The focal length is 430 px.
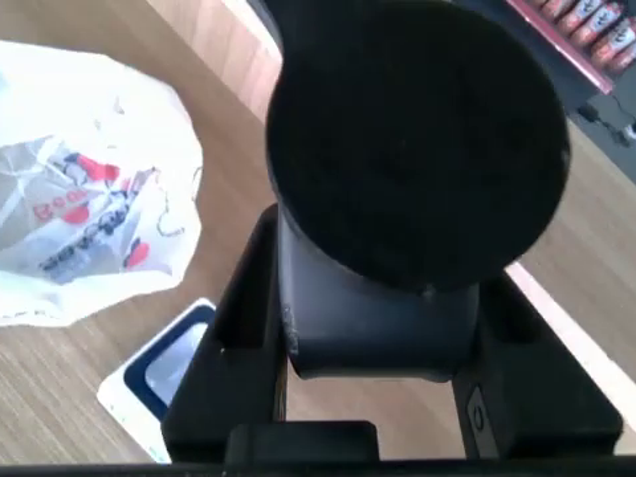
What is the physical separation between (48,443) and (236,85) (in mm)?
441

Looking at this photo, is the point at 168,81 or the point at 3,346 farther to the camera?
the point at 168,81

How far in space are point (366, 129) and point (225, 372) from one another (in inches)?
1.90

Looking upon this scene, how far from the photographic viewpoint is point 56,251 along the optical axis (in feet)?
1.299

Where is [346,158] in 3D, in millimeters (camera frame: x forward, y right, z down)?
(60, 4, -11)

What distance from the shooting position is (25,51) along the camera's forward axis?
37.1 centimetres

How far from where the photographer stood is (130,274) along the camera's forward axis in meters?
0.356

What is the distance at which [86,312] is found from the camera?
0.335m

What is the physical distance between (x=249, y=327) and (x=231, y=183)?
449 mm

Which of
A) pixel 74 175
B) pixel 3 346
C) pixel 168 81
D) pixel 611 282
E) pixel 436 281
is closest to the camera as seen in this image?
pixel 436 281

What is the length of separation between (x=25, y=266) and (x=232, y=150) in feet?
0.850

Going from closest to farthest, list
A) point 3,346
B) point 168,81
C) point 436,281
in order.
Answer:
point 436,281, point 3,346, point 168,81

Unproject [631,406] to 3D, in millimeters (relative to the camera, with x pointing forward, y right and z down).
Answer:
(253, 186, 100)

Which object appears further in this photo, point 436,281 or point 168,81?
point 168,81

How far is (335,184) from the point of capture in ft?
0.196

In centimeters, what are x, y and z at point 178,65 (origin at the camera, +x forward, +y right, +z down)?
(56.9, -18.5, -23.0)

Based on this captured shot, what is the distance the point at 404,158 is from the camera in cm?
6.0

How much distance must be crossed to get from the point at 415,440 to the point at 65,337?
36.6 cm

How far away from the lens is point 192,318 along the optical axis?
363mm

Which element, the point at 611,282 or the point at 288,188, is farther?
the point at 611,282

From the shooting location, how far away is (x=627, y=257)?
296 millimetres

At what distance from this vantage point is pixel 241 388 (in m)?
0.074

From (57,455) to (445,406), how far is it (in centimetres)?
39.4
